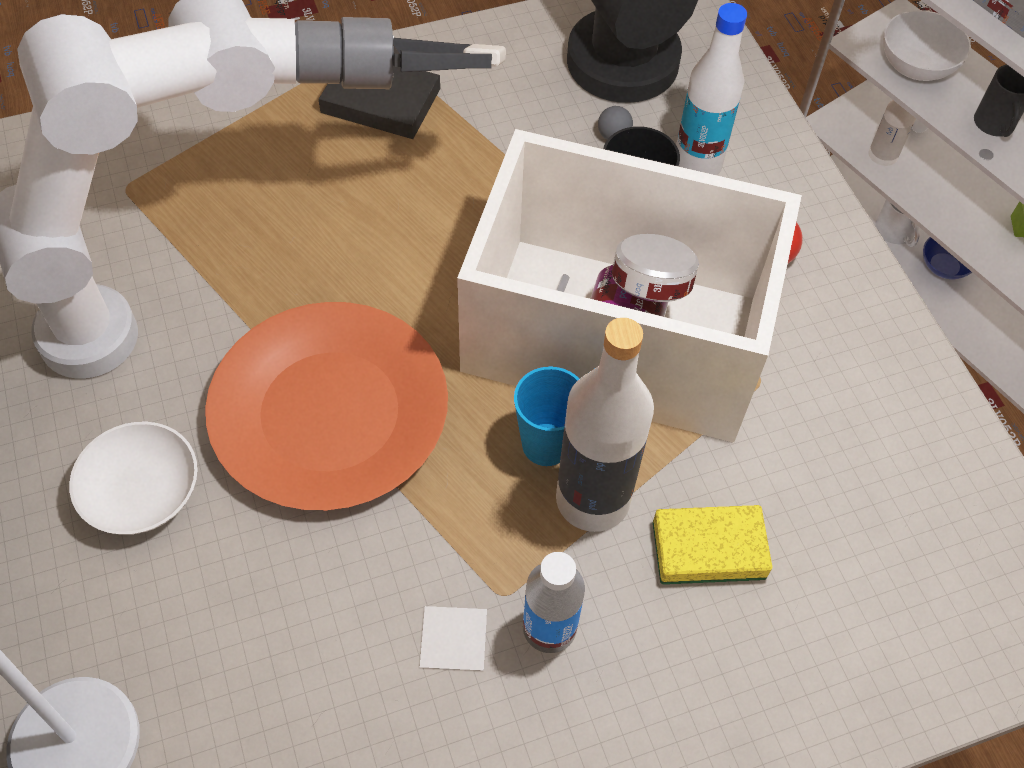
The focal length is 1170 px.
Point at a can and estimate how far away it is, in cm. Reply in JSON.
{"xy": [655, 267], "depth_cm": 116.6}
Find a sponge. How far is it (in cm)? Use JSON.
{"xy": [711, 544], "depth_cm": 113.5}
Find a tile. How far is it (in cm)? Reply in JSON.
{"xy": [453, 638], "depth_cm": 110.8}
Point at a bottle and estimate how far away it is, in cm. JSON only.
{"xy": [553, 603], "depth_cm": 100.9}
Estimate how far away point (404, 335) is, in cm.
126.1
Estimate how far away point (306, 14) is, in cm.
284.1
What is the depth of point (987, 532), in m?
1.18
